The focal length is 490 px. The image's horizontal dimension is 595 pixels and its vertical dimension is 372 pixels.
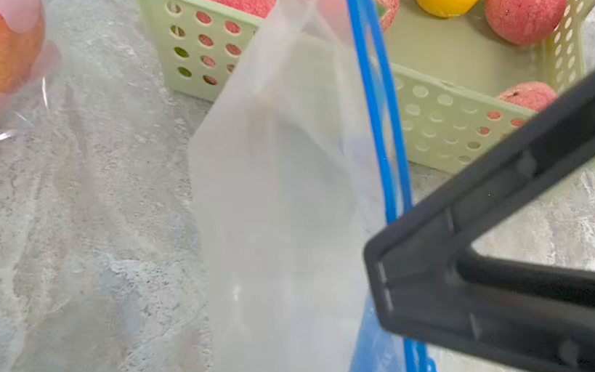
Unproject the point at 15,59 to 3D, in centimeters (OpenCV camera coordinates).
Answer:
(-12.7, -5.6, 27.2)

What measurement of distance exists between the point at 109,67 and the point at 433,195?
301mm

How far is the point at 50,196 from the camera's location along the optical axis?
0.961 feet

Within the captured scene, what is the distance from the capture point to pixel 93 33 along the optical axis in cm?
35.1

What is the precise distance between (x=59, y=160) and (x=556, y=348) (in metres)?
0.289

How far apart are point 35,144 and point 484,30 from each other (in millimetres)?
325

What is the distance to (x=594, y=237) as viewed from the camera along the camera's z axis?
1.012 feet

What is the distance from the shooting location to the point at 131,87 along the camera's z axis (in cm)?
33.3

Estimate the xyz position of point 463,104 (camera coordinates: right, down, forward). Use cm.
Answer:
(9.5, -4.3, 26.4)

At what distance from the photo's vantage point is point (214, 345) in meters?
0.258

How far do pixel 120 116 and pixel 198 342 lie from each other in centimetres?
13.7

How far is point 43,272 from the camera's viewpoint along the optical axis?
0.273 meters

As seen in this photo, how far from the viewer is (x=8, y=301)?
0.266 m

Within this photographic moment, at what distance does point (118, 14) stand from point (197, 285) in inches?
7.42

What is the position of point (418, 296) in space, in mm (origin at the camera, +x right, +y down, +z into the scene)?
(21, 18, 80)

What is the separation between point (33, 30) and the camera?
0.902 ft

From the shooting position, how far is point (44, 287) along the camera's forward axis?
270mm
